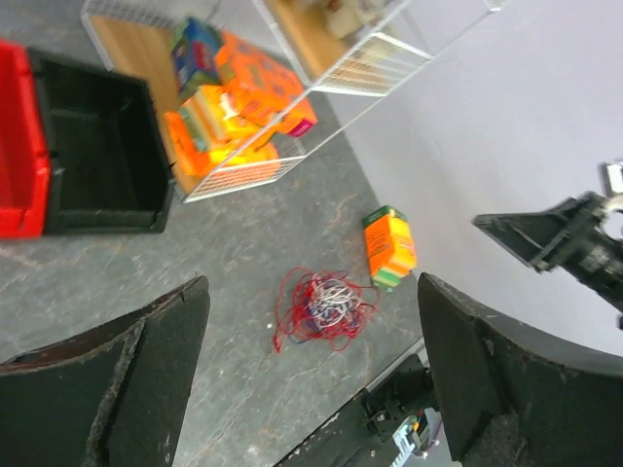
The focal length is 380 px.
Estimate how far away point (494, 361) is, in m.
0.085
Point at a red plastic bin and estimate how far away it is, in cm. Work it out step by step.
Position in the image: (24, 161)
Endpoints: (25, 52), (25, 236)
Size in the image = 236 - 52 = 184 px
Real size ≈ 17.6 cm
Depth = focal length * real size / size in the image = 380 * 17.6 / 184 = 36.3 cm
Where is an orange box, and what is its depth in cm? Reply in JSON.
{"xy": [260, 87], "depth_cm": 48.7}
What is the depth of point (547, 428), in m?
0.066
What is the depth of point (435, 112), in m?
0.854
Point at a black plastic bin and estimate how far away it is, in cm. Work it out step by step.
Position in the image: (111, 180)
Endpoints: (96, 67), (111, 232)
Size in the image = sqrt((111 - 96)^2 + (232 - 67)^2) = 166 px
Real size ≈ 18.0 cm
Depth = focal length * real size / size in the image = 380 * 18.0 / 166 = 41.2 cm
